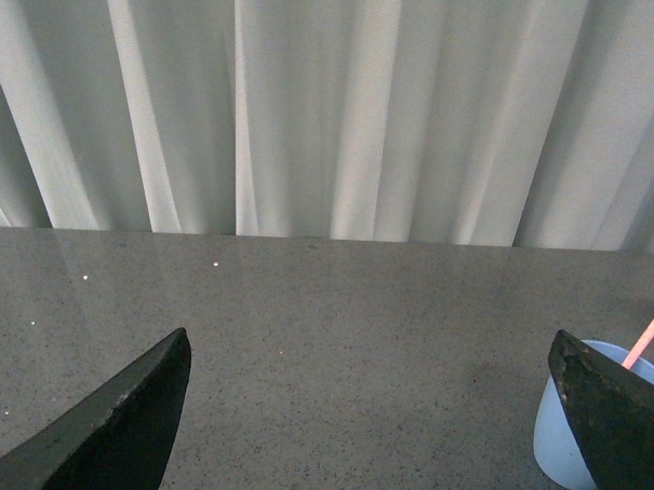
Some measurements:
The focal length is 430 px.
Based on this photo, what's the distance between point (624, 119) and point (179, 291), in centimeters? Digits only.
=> 60.0
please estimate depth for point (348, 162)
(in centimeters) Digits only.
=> 60.1
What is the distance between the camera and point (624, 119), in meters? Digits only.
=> 0.542
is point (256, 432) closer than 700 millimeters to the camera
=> Yep
